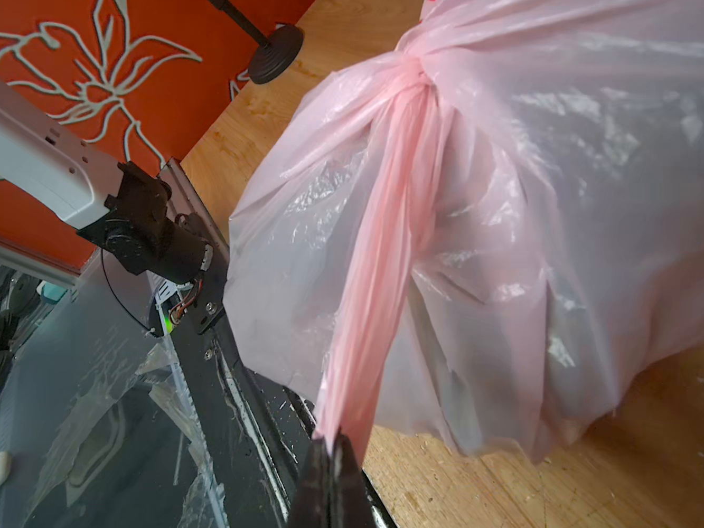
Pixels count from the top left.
What depth would a depth sensor at the camera report for point (x=250, y=8), in cm? Format: JSON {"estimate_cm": 63.7}
Between point (x=338, y=527) and point (x=384, y=28), what's closest to the camera? Format: JSON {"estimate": "point (x=338, y=527)"}
Depth reading at point (x=101, y=166), in cm? Format: JSON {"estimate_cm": 33.9}
I'd like to know the distance between point (x=489, y=510) and point (x=81, y=437). Answer in cm. Format: JSON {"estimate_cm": 50.2}
Quick one: point (x=489, y=510) or point (x=81, y=437), which is farther out from the camera? Format: JSON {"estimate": "point (x=81, y=437)"}
Work out how far point (x=384, y=28) is from point (x=250, y=8). Answer in cm. Format: JSON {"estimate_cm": 30.6}
Is the gap between the camera and point (x=194, y=64) smaller than 33 centimetres? Format: JSON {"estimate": false}
Using depth, how far is point (x=101, y=166) from point (x=194, y=64), in cm? Format: JSON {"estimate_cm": 38.0}
